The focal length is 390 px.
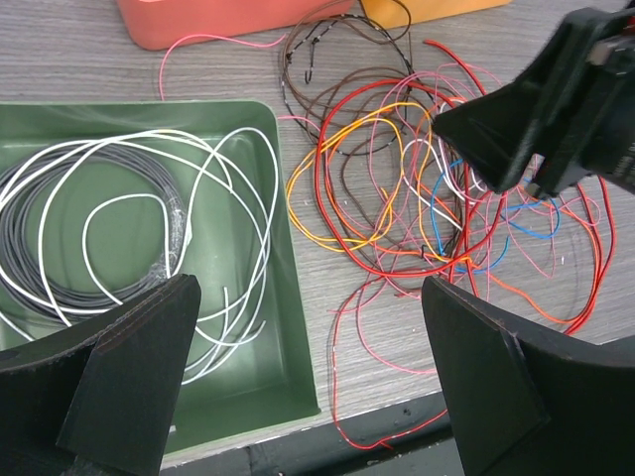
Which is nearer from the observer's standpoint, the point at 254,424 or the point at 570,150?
the point at 570,150

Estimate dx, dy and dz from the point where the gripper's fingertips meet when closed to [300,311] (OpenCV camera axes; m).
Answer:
(-0.008, 0.027, 0.094)

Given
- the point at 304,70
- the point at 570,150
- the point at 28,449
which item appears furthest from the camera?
the point at 304,70

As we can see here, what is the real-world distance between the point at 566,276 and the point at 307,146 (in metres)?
0.30

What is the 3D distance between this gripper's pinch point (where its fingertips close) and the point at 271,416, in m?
0.12

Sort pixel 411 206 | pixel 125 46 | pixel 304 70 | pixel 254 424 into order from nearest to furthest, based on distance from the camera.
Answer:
1. pixel 254 424
2. pixel 125 46
3. pixel 304 70
4. pixel 411 206

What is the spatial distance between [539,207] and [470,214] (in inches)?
3.93

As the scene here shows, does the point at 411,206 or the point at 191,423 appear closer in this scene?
the point at 191,423

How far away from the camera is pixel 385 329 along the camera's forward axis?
1.062 ft

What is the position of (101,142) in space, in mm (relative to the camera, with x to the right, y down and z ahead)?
(-137, -62, 244)

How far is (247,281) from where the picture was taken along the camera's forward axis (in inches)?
11.22

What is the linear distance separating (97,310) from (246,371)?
0.11m

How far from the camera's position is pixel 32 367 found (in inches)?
2.52

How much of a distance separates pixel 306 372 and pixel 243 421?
47 millimetres

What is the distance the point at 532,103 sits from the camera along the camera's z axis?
0.684 feet

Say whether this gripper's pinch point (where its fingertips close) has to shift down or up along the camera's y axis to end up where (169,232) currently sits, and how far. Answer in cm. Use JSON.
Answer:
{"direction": "up", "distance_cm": 2.3}

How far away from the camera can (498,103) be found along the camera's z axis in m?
0.23

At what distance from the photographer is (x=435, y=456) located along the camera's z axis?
332 millimetres

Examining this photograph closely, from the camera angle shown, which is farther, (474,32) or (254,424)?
(474,32)

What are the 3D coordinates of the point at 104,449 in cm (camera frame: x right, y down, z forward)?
(-4.6, 4.5, 8.4)

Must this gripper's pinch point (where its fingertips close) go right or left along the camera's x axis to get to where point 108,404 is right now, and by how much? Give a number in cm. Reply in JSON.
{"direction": "left", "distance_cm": 4.3}

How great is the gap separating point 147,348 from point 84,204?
189mm

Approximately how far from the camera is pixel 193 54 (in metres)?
0.28

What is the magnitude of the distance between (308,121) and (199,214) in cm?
10.9

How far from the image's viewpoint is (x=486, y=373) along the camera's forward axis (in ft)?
0.31

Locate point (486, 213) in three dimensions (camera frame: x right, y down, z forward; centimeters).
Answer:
(15.9, -2.5, 36.8)

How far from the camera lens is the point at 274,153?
249 mm
